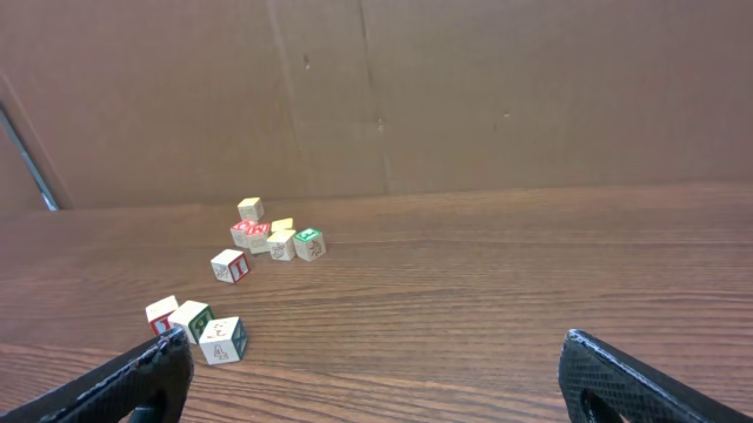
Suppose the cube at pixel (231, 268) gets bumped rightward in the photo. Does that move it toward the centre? yes
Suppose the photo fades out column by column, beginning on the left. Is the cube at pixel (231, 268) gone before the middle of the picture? yes
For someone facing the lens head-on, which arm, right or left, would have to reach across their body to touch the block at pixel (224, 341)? left
